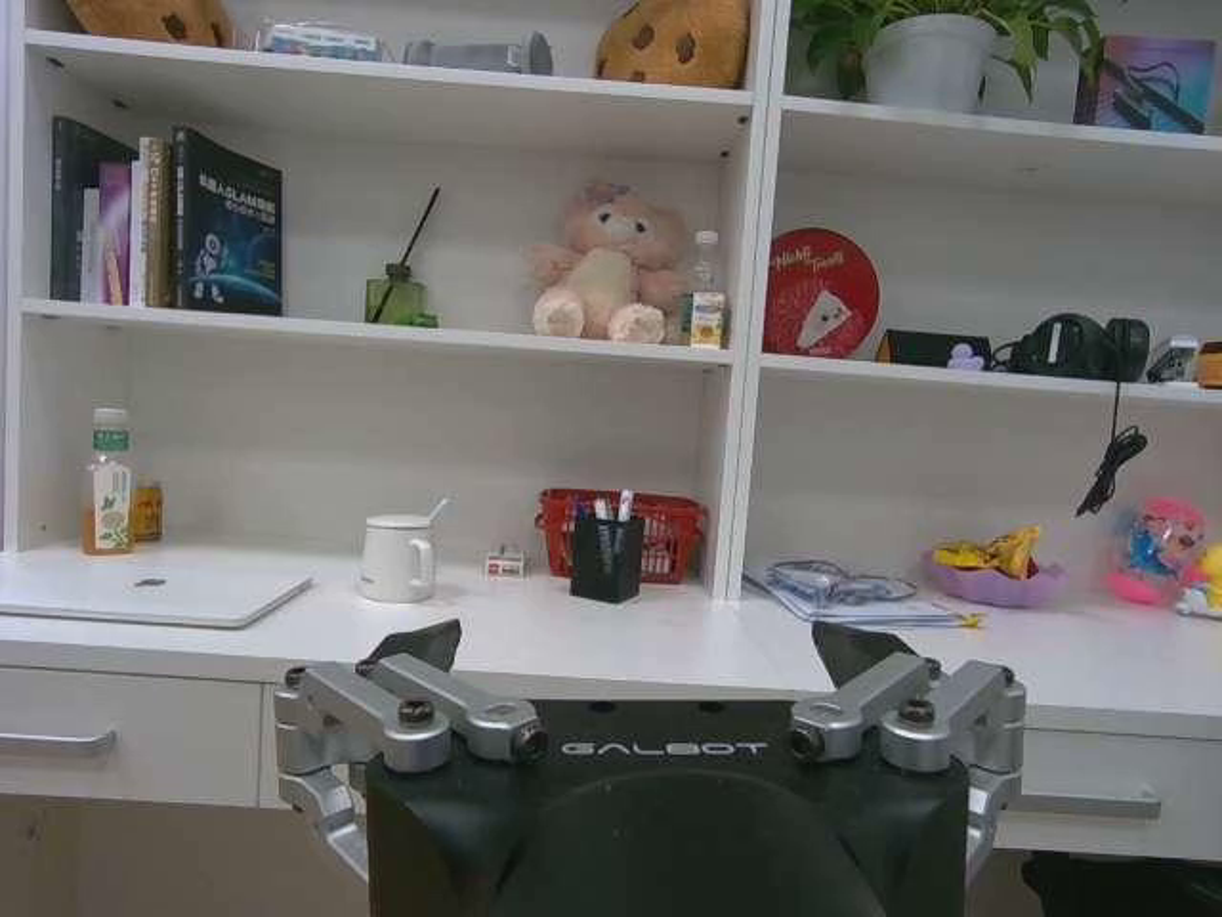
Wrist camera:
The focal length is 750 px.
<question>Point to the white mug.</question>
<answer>(398, 558)</answer>
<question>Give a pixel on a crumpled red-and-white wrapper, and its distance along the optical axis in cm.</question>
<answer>no crumpled red-and-white wrapper in view</answer>
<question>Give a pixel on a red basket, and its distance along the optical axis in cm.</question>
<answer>(659, 537), 110 cm</answer>
